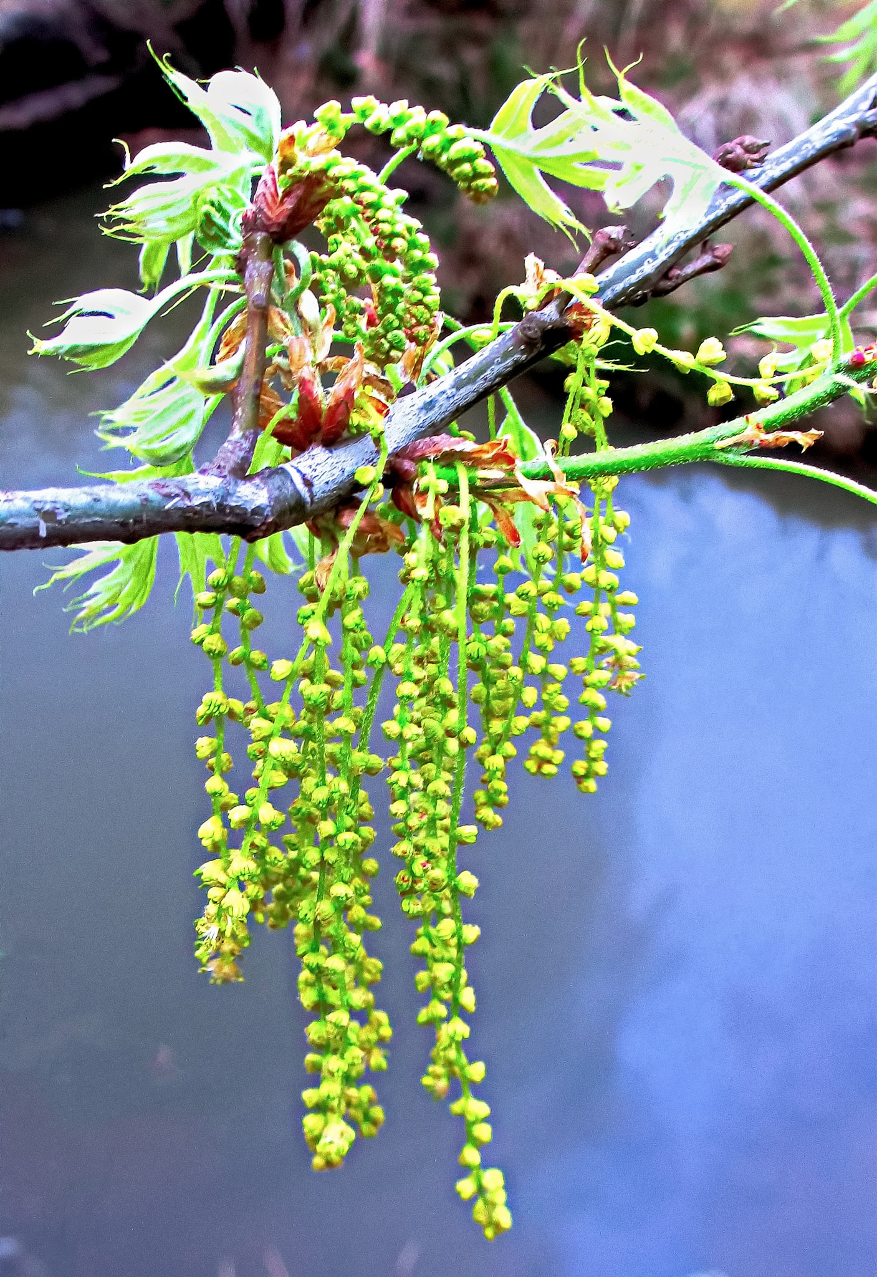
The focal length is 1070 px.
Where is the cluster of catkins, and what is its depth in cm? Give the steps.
Location: (429, 775)
Edges: (314, 1165), (461, 469)
Apparent size = √((461 - 314)² + (1165 - 469)²) = 711 px
True size ≈ 7.7 cm
Depth = focal length × true size / apparent size = 1070 × 7.7 / 711 = 11.6 cm
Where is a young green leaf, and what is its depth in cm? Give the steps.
Location: (600, 149)
Edges: (475, 134), (725, 178)
Apparent size = √((725 - 475)² + (178 - 134)²) = 254 px
True size ≈ 2.7 cm
Depth = focal length × true size / apparent size = 1070 × 2.7 / 254 = 11.4 cm
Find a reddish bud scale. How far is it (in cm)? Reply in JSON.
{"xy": [287, 204], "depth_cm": 10.7}
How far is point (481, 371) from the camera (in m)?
0.12
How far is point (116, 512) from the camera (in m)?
0.10
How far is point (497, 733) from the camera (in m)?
0.13
